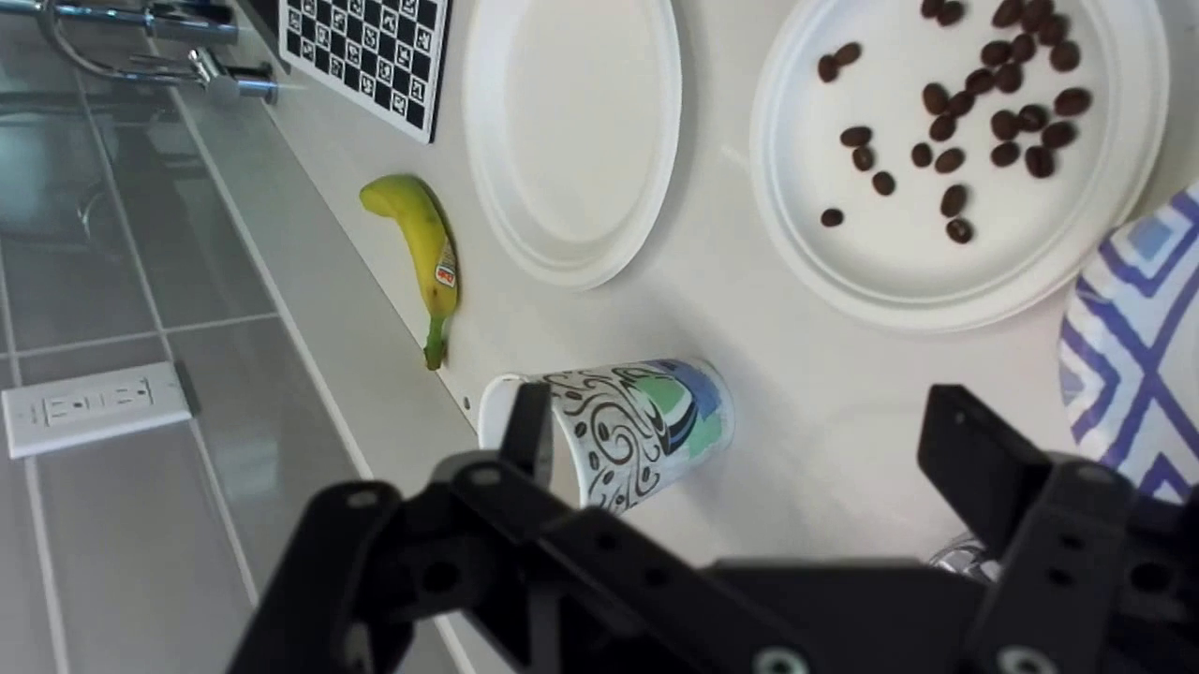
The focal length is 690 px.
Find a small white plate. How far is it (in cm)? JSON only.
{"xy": [894, 251], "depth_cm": 27.8}
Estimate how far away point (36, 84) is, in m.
0.857
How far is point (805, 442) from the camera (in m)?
0.330
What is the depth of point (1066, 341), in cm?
20.8
